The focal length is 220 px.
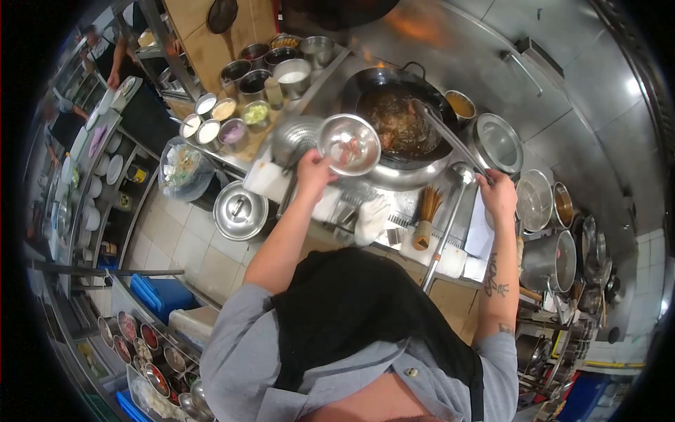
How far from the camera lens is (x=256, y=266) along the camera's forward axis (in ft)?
1.240

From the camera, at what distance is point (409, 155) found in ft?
2.290

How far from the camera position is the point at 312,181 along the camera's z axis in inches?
17.72

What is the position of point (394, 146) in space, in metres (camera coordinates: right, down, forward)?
(0.137, -0.204, 0.687)

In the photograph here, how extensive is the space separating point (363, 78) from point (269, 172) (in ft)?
1.624

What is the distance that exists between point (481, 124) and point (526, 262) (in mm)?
688

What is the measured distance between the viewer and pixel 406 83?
2.423ft

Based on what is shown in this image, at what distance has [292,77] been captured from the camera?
32.54 inches

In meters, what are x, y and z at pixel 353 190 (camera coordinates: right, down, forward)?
(0.001, -0.068, 0.814)

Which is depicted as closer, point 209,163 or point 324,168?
point 324,168

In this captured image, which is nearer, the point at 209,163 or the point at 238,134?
the point at 238,134

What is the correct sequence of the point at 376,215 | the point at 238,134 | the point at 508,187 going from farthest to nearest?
the point at 238,134
the point at 376,215
the point at 508,187

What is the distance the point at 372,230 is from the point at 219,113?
769mm

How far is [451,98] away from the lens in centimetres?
84.9

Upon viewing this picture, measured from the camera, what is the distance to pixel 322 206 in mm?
693

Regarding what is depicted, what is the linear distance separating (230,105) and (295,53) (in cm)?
39.3

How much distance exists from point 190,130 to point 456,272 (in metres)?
1.204

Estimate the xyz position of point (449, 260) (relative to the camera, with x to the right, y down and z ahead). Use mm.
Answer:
(357, 194, 730)

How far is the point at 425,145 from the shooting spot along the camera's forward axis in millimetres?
714

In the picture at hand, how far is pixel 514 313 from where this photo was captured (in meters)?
0.308

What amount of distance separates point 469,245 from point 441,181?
0.979 feet

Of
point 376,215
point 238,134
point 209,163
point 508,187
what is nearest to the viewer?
point 508,187

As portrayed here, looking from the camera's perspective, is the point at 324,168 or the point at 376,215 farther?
the point at 376,215
